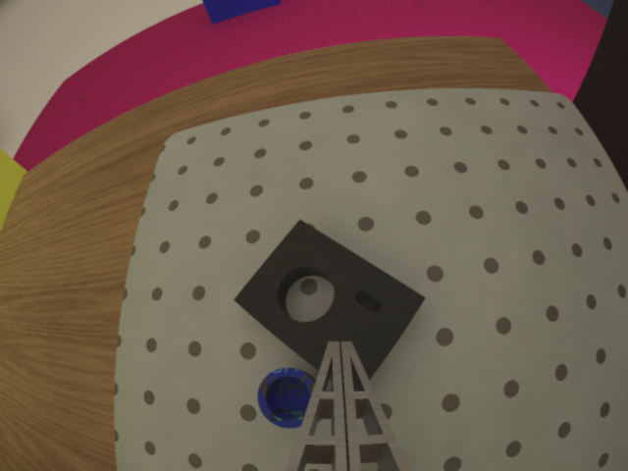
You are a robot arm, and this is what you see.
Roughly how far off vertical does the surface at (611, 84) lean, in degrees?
0 deg

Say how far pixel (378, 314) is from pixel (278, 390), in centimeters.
7 centimetres

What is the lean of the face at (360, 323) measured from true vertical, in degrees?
90 deg

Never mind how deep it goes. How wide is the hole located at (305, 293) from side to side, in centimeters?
3 centimetres

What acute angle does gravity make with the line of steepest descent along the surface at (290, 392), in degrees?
90 deg

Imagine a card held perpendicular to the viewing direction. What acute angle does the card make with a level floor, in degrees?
28 deg

